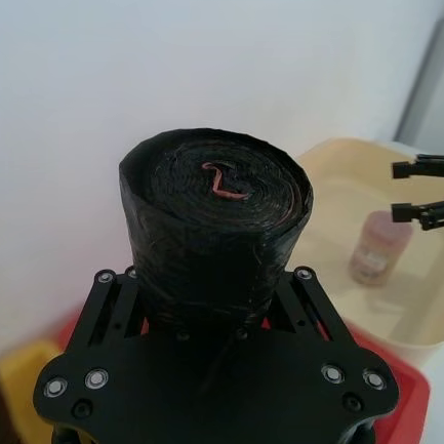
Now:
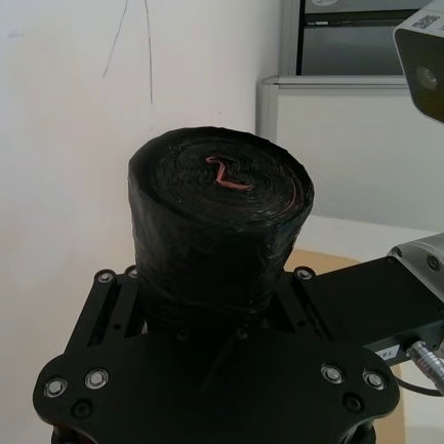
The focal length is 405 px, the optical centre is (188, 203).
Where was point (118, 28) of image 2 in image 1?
out of view
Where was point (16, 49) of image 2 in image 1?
out of view
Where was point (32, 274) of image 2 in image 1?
[234, 69]
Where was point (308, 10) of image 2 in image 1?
out of view
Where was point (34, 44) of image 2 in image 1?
out of view
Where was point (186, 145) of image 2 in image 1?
on the gripper
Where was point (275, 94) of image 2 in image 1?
out of view
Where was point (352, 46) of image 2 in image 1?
out of view
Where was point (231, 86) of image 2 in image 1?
[412, 8]
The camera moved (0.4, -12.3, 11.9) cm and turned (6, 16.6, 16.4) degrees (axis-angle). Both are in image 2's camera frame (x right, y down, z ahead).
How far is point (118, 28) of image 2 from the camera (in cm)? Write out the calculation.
Match in image 1: out of view, so can't triangulate
Depth by eye ≈ 30.3 cm
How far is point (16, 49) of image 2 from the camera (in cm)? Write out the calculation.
Match in image 1: out of view, so can't triangulate
Depth by eye ≈ 21.5 cm
